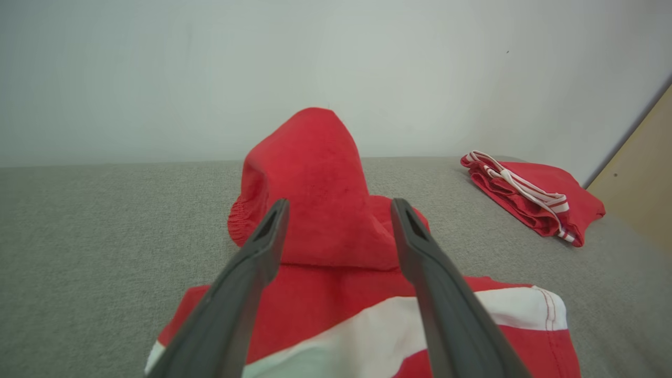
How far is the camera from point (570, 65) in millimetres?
635

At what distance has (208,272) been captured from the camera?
186mm

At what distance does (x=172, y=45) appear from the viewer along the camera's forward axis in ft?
1.160

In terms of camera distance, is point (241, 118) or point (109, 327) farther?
point (241, 118)

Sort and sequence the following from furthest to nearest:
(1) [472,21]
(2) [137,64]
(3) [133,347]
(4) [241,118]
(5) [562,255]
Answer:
(1) [472,21], (4) [241,118], (2) [137,64], (5) [562,255], (3) [133,347]

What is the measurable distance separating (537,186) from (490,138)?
0.378 meters

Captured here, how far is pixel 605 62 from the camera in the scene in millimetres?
674

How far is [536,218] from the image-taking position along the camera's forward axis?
0.314 metres

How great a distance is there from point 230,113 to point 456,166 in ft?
1.295

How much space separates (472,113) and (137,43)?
670 millimetres

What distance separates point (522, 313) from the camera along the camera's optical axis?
181 mm

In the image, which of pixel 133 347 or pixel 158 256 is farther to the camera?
pixel 158 256

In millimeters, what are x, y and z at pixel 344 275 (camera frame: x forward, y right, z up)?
(187, 7, -69)

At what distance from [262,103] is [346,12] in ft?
0.660

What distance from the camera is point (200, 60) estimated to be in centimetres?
37.5

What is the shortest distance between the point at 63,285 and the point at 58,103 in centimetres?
33.1

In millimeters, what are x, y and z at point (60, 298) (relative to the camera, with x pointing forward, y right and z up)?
(152, -175, -76)

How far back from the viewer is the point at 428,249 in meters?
0.076

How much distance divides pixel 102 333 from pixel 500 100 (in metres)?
0.786

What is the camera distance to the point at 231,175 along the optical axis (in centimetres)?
30.1

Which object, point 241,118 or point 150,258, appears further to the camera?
point 241,118

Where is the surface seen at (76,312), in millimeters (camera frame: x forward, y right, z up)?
(148, -159, -82)

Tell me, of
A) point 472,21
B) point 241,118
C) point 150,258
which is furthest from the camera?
point 472,21
